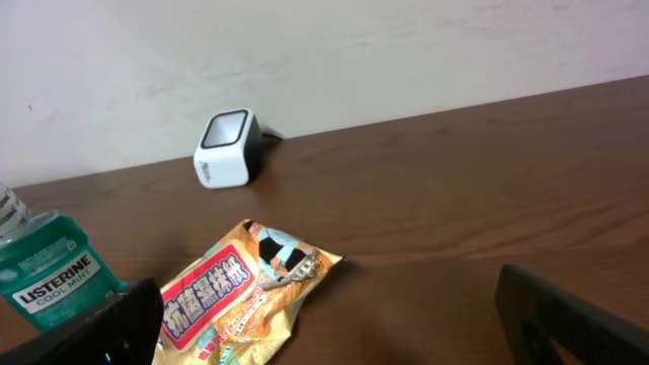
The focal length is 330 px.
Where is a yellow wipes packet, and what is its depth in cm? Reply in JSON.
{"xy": [233, 298], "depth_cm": 26.3}
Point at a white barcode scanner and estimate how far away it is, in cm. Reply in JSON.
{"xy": [228, 150], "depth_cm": 49.6}
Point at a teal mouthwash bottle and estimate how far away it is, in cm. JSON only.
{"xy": [57, 279], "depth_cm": 26.6}
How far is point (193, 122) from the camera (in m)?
0.640
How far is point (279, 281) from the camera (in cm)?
26.1
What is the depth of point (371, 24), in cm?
51.2
